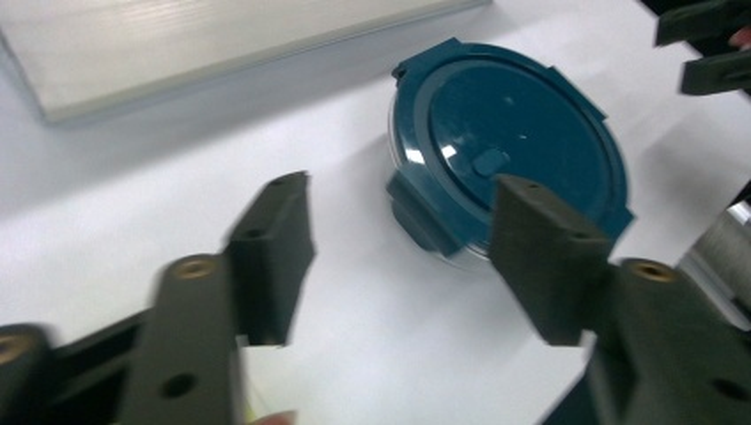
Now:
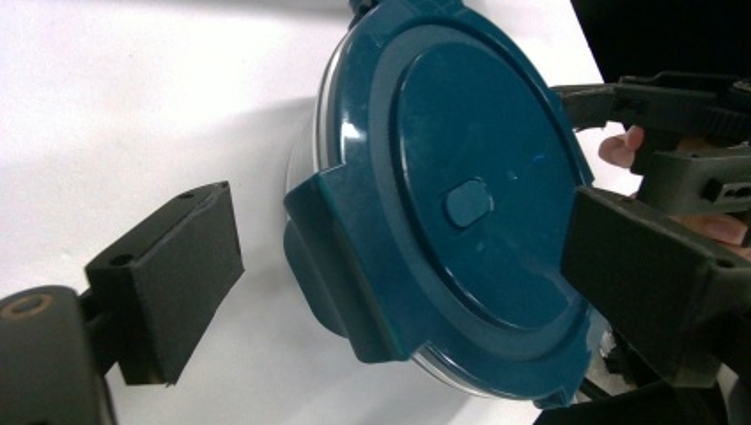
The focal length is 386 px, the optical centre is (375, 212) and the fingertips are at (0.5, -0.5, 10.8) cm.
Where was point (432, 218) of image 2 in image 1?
[467, 176]
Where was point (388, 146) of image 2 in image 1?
[431, 145]
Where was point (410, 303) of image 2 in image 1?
[464, 221]
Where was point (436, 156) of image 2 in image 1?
[462, 142]
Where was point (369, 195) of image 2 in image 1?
[427, 175]
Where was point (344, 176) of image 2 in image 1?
[411, 168]
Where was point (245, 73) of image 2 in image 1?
[345, 133]
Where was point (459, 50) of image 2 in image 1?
[466, 73]
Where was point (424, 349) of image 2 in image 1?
[478, 242]
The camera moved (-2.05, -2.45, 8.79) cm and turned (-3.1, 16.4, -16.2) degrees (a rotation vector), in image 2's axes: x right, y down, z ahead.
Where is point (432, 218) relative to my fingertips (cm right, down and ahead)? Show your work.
In image 1: (467, 176)
Lens distortion: small
With the camera's turn undone = (467, 176) rotated by (3.1, -16.4, 16.2) degrees = (366, 167)
Disparity in x = 366 - 432 = -66 px
Pixels from centre = 366 - 375 = -9 px
Depth = (focal length * move right - pixels from centre * move ahead) / disparity = (386 * (-2.05) - (-9) * 8.79) / (-66) = (-791.3 - (-79.11)) / (-66) = -712.19 / (-66) = 10.8 cm
Right of the camera = (x - centre x) * depth / focal length = (432 - 375) * 10.8 / 386 = 1.6 cm
Down from the camera = (y - centre y) * depth / focal length = (218 - 212) * 10.8 / 386 = 0.2 cm
Offset = (right, down, depth) - fingertips = (1.6, 0.2, 10.8) - (0.5, -0.5, 10.8) = (1.1, 0.7, 0.0) cm
Between the fingers? yes
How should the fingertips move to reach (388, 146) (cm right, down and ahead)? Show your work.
In image 1: (431, 145)
Lens distortion: small
With the camera's turn undone = (431, 145) rotated by (3.1, -16.4, 16.2) degrees = (341, 127)
Disparity in x = 341 - 388 = -47 px
Pixels from centre = 341 - 375 = -34 px
Depth = (focal length * move right - pixels from centre * move ahead) / disparity = (386 * (-2.05) - (-34) * 8.79) / (-47) = (-791.3 - (-298.86)) / (-47) = -492.44 / (-47) = 10.5 cm
Right of the camera = (x - centre x) * depth / focal length = (388 - 375) * 10.5 / 386 = 0.4 cm
Down from the camera = (y - centre y) * depth / focal length = (146 - 212) * 10.5 / 386 = -1.8 cm
Offset = (right, down, depth) - fingertips = (0.4, -1.8, 10.5) - (0.5, -0.5, 10.8) = (-0.1, -1.3, -0.3) cm
Between the fingers? maybe
